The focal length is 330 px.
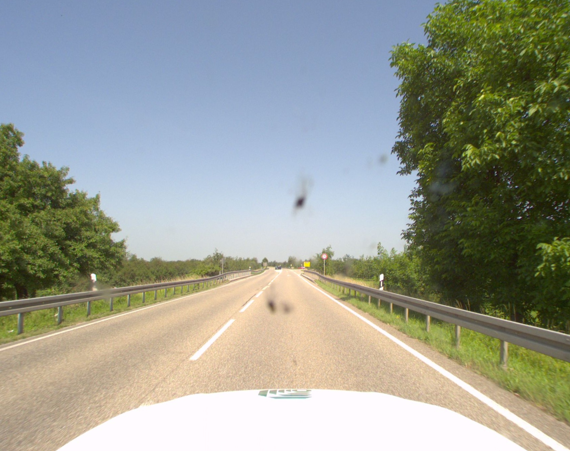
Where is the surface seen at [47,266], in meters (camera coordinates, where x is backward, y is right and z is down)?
(-11.58, -8.60, 1.51)

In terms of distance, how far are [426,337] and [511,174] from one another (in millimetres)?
4601

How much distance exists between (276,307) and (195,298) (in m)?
5.83

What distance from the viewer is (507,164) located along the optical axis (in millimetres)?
8099

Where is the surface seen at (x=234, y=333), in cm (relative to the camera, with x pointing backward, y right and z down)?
(-723, -116, 247)

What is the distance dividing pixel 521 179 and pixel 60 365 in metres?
10.3

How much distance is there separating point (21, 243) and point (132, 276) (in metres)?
48.4

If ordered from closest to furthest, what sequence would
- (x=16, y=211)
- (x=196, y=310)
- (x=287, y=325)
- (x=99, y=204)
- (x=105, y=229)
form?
(x=287, y=325) → (x=196, y=310) → (x=16, y=211) → (x=105, y=229) → (x=99, y=204)

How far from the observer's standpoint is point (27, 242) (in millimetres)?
12160

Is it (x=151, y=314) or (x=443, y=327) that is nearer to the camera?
(x=443, y=327)

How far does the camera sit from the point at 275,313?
34.8ft

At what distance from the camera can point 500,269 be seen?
935 cm

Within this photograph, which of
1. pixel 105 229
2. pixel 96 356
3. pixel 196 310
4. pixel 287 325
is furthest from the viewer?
pixel 105 229

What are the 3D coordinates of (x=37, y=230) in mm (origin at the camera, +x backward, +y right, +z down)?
(-13141, -10062, 232)

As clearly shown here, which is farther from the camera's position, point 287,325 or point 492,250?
point 492,250

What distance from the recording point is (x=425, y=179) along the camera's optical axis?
11.0 metres

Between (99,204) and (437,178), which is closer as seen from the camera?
(437,178)

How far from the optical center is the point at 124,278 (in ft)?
178

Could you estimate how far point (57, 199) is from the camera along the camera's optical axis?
14723mm

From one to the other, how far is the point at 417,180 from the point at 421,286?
8.14 m

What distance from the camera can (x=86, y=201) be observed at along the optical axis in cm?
1740

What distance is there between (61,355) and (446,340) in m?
7.05

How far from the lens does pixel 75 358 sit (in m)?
5.22
